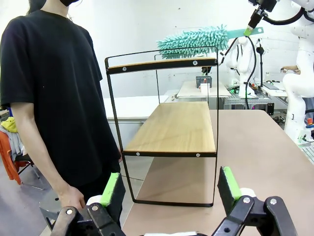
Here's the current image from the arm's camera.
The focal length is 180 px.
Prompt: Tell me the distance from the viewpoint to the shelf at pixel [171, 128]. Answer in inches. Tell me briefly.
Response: Somewhere near 18.5 inches.

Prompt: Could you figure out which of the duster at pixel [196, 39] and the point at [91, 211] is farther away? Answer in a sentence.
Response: The duster at pixel [196, 39], it's more distant.

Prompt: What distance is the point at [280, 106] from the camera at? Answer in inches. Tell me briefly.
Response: 130.6 inches or so.

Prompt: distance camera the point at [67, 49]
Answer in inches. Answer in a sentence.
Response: That's 18.6 inches.

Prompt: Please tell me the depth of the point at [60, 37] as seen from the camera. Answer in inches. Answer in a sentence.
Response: It's 17.6 inches away.

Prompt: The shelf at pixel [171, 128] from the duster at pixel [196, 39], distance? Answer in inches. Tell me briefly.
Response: Straight line: 12.4 inches.

